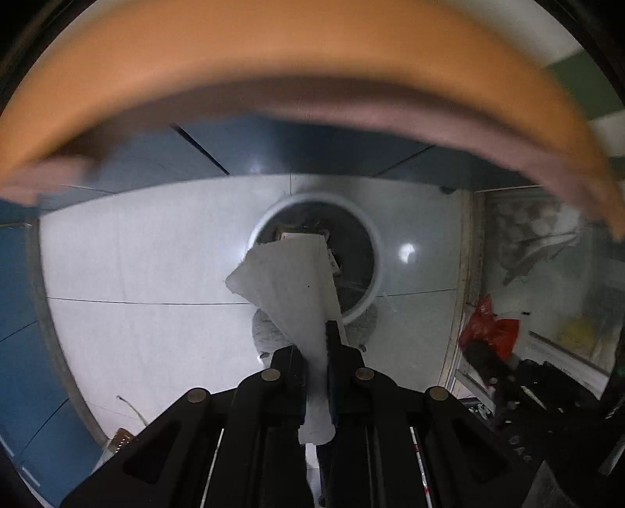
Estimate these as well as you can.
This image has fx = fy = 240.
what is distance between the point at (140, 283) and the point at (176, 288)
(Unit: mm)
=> 150
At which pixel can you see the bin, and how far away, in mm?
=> (371, 242), 461 mm
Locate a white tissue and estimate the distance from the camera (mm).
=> (291, 281), 118 mm
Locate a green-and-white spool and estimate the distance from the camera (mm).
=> not in frame
